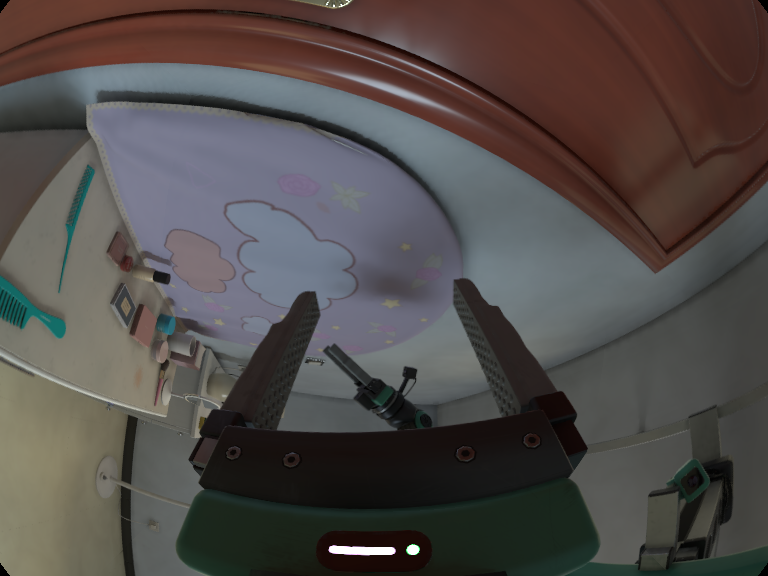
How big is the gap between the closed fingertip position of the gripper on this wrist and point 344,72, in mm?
276

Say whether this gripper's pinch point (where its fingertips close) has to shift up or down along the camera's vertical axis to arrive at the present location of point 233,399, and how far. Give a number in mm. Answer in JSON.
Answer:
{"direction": "down", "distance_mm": 32}

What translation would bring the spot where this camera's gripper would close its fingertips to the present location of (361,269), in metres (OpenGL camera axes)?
(-0.047, 0.044, -0.415)

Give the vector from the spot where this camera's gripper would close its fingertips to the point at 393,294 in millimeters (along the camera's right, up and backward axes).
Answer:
(21, -9, -494)

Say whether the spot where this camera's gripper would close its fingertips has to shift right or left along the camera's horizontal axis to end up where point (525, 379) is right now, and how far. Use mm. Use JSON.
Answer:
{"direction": "right", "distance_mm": 44}

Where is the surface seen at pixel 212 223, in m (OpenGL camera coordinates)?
(-0.326, 0.122, -0.464)

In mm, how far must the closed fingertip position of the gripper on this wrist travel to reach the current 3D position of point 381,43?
302

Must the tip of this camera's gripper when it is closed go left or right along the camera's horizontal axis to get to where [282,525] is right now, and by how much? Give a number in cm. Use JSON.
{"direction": "left", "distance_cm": 1.9}

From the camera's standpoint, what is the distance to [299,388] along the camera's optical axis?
6.374ft

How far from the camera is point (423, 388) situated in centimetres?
178.6

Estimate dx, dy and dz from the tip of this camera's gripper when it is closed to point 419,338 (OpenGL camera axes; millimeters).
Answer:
(125, -174, -827)

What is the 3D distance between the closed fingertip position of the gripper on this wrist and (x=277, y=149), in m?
0.293

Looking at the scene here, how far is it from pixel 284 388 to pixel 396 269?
48.2cm

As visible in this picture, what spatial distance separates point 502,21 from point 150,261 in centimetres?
85.7

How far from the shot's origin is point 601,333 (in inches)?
39.59

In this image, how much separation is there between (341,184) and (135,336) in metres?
0.649

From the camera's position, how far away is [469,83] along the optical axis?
281 millimetres

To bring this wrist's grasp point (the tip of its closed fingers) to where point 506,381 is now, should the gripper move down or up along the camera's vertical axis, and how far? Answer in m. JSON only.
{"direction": "down", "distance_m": 0.025}

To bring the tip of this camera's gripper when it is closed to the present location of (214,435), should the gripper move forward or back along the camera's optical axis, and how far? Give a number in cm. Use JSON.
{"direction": "back", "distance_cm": 10.3}

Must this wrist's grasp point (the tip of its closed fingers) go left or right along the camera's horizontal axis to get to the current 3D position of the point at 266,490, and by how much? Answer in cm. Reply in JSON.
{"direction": "left", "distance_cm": 2.4}
